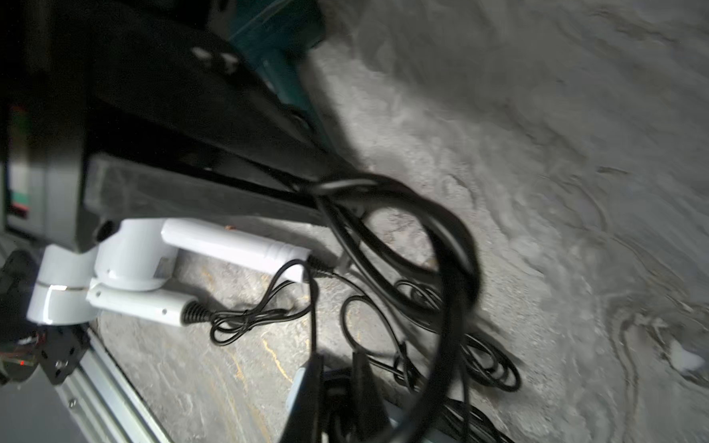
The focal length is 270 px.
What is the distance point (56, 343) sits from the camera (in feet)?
1.108

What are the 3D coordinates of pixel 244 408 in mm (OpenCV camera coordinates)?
(-122, 191, 293)

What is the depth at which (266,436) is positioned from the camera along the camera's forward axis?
0.937 feet

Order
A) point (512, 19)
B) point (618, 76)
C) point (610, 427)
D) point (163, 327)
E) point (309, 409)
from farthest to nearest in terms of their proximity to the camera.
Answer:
point (163, 327) → point (512, 19) → point (618, 76) → point (610, 427) → point (309, 409)

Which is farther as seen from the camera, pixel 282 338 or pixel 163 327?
pixel 163 327

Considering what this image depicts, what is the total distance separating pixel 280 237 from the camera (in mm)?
304

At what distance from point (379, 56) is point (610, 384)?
357 mm

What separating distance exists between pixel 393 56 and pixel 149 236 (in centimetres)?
32.2

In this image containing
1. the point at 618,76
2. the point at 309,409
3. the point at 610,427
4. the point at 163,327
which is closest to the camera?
the point at 309,409

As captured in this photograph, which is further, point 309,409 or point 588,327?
point 588,327

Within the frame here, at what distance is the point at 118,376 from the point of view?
0.327 metres

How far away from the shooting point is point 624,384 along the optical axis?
0.775ft

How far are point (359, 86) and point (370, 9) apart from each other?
0.290 feet

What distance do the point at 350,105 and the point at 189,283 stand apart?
0.277 metres

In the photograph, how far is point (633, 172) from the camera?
24.8cm

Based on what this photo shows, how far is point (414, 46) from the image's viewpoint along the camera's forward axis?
0.294 meters

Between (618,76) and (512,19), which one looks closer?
(618,76)

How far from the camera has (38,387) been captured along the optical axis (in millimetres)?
347

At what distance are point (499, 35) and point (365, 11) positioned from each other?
0.483 ft

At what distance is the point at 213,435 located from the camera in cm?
29.6

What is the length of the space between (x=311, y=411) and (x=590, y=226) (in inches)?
11.38

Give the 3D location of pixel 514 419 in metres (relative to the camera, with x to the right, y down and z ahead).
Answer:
(0.140, 0.162, 0.247)

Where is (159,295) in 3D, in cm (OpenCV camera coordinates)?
(-22.1, 7.8, 29.3)
